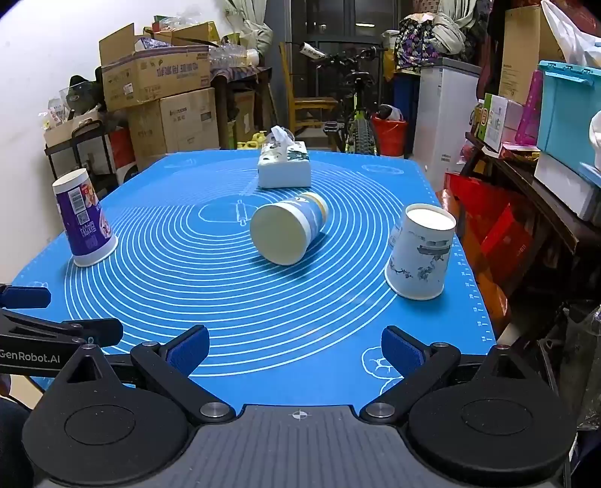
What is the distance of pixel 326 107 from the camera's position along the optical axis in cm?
192.9

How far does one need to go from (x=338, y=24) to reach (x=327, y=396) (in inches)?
134.74

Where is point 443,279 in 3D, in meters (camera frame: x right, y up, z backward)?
(0.147, -0.016, -0.262)

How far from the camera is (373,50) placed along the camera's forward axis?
123.6 cm

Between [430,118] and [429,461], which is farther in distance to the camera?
[430,118]

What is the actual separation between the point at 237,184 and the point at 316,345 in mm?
371

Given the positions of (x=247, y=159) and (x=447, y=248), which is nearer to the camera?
(x=447, y=248)

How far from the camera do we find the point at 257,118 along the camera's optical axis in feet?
5.950

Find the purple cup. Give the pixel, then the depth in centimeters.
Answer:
(85,222), 29.2 centimeters

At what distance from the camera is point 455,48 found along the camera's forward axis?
48.84 inches

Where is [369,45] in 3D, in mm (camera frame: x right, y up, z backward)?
(766, 2392, -2327)

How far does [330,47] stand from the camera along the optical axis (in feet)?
7.820

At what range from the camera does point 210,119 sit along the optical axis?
125.0 centimetres

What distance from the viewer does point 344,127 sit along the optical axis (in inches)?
48.35

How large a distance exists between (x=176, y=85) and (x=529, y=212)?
147.3 centimetres

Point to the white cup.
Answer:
[421,252]

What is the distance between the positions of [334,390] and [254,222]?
0.629ft

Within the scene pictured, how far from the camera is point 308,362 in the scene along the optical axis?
0.217 meters

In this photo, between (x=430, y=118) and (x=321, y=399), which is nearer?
(x=321, y=399)
